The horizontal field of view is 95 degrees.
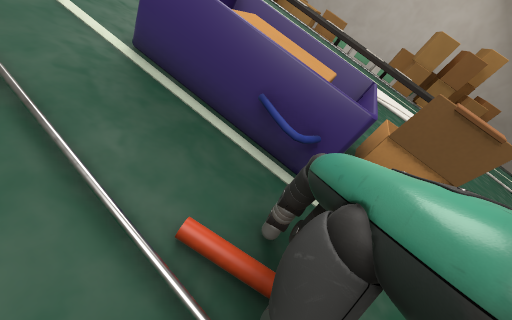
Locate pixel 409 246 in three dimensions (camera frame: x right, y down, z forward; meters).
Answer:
(0.044, 0.025, 0.068)

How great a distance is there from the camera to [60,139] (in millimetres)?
193

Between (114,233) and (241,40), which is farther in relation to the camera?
(241,40)

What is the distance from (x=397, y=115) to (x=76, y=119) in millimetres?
1178

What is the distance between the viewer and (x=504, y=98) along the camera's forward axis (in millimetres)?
4993

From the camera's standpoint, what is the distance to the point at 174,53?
0.34 meters

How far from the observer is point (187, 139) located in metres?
0.29

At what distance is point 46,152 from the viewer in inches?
7.66

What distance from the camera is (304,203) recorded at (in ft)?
0.61

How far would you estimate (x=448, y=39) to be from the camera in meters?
3.82

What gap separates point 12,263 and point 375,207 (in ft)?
0.66

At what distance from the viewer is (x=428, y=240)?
65 millimetres

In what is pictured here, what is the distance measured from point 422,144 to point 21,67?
0.54 metres

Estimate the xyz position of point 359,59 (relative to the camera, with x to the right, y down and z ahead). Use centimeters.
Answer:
(204.0, -198.0, 466.4)

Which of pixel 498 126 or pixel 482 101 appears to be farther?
pixel 498 126

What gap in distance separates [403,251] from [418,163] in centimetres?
41.6

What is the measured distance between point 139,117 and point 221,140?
102 mm

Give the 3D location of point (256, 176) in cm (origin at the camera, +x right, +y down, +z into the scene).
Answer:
(0.1, 2.1, 30.4)

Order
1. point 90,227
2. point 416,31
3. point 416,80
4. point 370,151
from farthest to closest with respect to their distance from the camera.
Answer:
point 416,31, point 416,80, point 370,151, point 90,227

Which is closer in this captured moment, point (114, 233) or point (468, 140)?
point (114, 233)

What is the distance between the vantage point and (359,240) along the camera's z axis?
84mm

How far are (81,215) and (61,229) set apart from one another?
1.5 cm

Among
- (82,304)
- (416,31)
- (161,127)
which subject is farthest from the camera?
(416,31)
